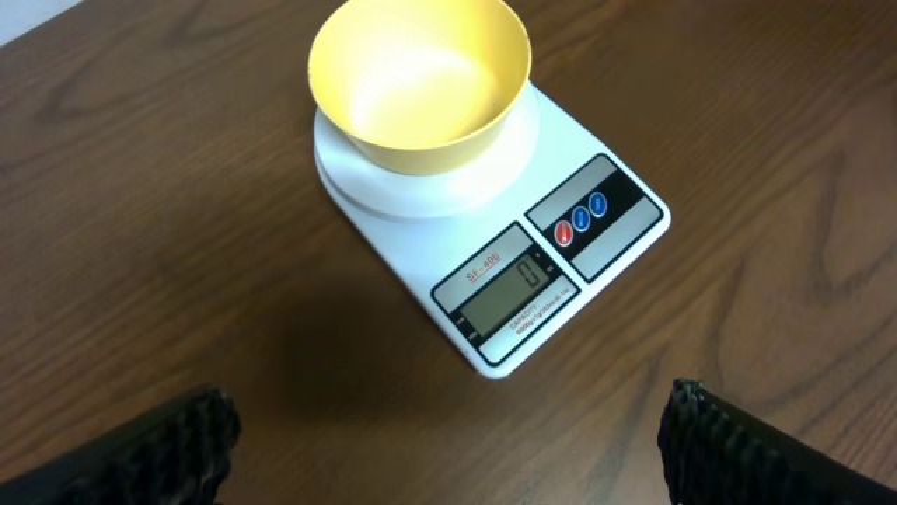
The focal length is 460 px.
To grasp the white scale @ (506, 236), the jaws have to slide right.
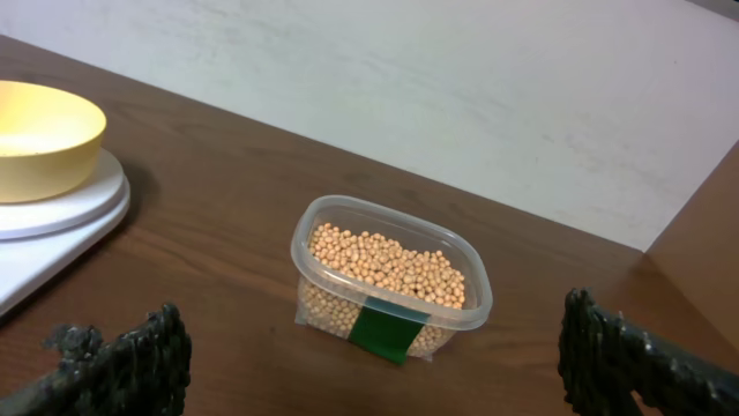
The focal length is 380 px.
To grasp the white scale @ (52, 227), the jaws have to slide left.
